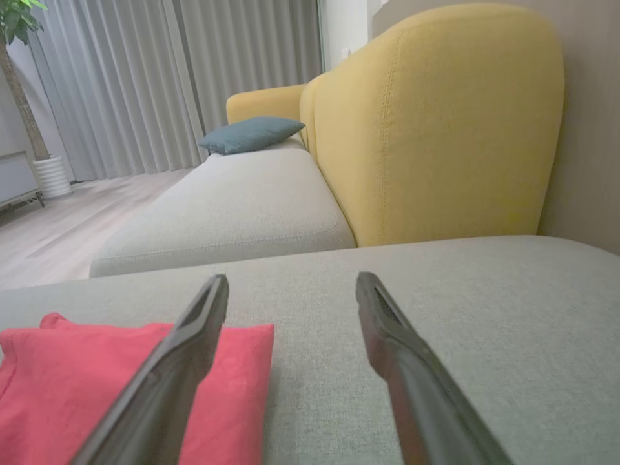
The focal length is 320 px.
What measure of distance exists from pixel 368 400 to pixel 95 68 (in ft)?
13.850

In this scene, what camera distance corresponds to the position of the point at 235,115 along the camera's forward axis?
282.6cm

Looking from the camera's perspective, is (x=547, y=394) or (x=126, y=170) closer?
(x=547, y=394)

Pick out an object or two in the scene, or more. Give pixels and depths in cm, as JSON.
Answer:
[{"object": "garment", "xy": [68, 388], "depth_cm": 17.6}]

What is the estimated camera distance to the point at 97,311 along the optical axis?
33.7 cm

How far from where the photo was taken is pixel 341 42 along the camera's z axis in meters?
2.348

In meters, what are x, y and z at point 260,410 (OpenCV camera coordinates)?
(-0.030, 0.107, 0.181)

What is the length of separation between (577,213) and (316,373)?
528mm

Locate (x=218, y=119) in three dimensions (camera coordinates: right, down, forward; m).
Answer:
(-1.025, -1.264, 3.594)

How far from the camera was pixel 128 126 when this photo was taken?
350.3cm

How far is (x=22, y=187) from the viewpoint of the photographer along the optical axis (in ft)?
8.029

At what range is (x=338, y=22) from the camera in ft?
7.768

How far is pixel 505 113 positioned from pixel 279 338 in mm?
472

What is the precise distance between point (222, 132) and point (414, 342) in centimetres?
188.1

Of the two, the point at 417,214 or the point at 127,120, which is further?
the point at 127,120

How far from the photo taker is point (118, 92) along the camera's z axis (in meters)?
3.360

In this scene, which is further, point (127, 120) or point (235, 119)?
point (127, 120)

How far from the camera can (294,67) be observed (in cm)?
349.0
